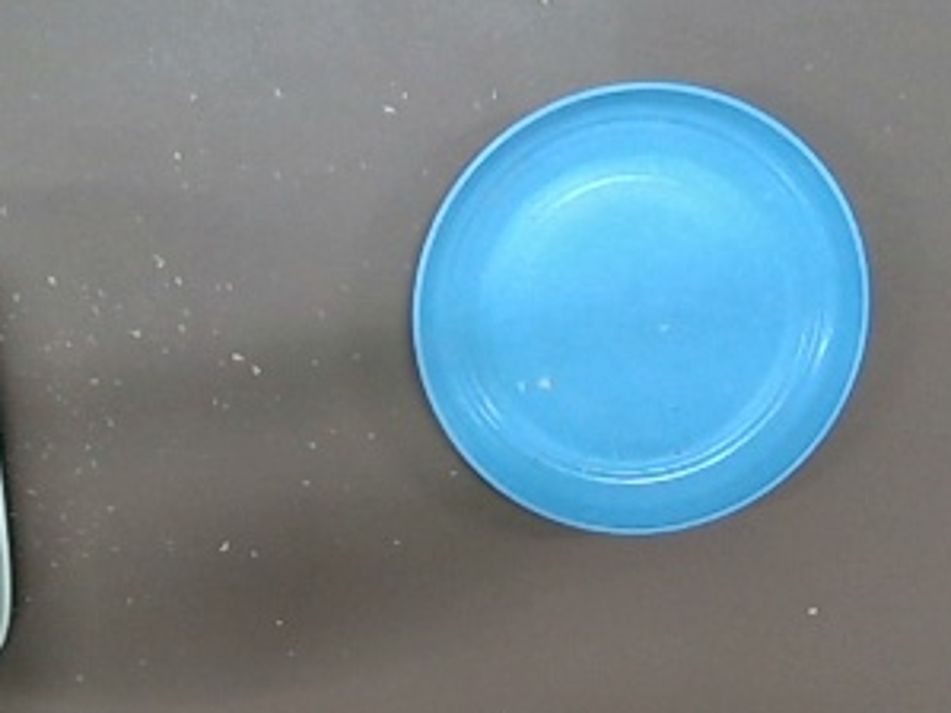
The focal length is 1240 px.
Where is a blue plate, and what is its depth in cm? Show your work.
Location: (640, 307)
Edges: (415, 308), (866, 308)
Size in the image = 866 - 415 = 451 px
Actual size ≈ 19.8 cm
Distance from the camera = focal length * actual size / size in the image = 1240 * 19.8 / 451 = 54.4 cm
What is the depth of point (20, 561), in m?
0.57
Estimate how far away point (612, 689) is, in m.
0.60
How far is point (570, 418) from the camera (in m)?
0.56
